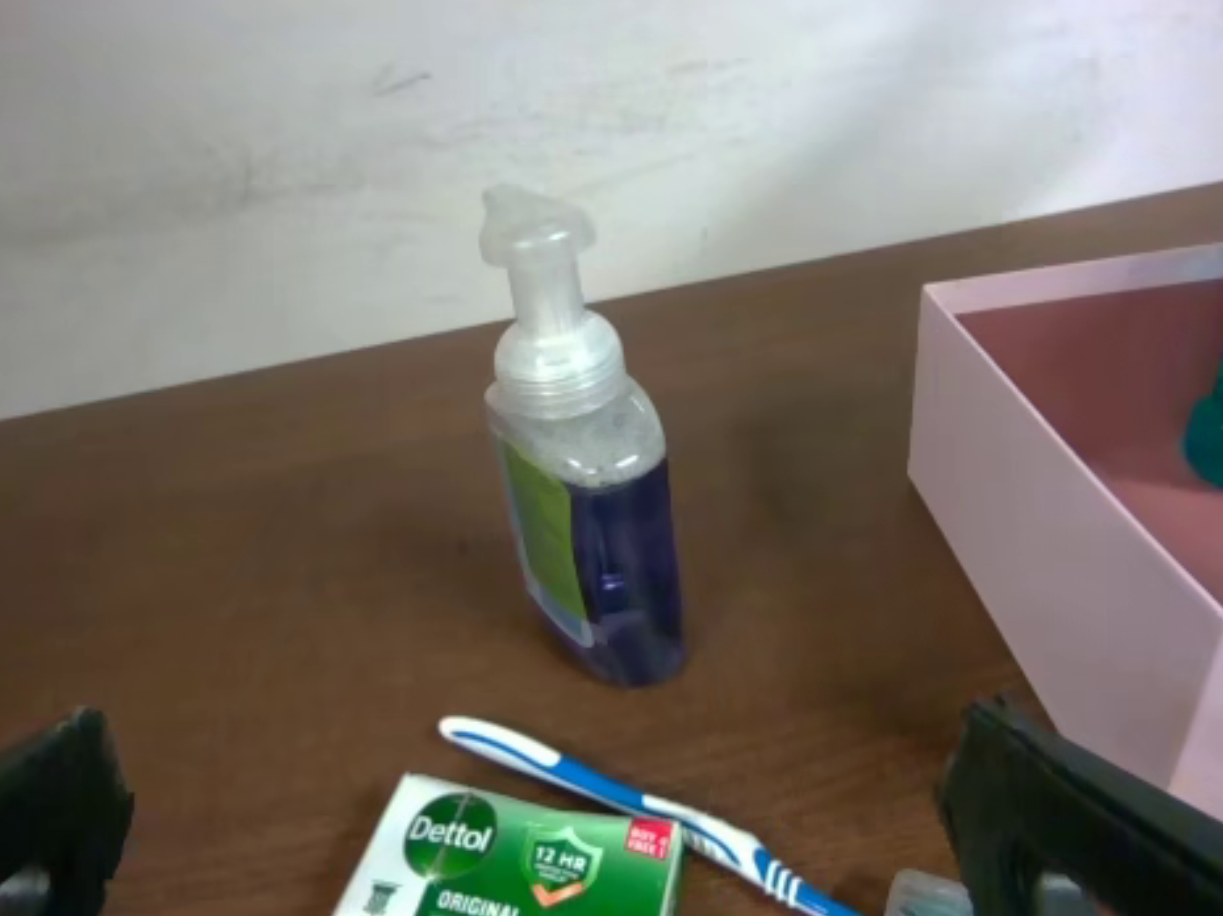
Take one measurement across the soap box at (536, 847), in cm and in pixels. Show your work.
Physical size ≈ 8.8 cm
Edges: (369, 847), (682, 847)
Size in the image = 682 - 369 = 313 px
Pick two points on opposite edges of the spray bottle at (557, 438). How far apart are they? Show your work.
Physical size ≈ 5.1 cm
Edges: (498, 451), (655, 417)
Size in the image = √((655 - 498)² + (451 - 417)²) = 161 px
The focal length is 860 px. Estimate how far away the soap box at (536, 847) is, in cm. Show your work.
Distance = focal length · physical size / size in the image = 860 · 8.8 / 313 = 24.2 cm
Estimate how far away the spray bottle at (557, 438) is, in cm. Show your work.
Distance = focal length · physical size / size in the image = 860 · 5.1 / 161 = 27.2 cm
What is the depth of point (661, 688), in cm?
31.5
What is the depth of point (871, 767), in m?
0.273
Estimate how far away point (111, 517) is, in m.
0.490
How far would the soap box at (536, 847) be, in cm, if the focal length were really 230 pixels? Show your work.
Distance = focal length · physical size / size in the image = 230 · 8.8 / 313 = 6.5 cm
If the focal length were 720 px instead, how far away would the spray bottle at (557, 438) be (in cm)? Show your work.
Distance = focal length · physical size / size in the image = 720 · 5.1 / 161 = 22.8 cm
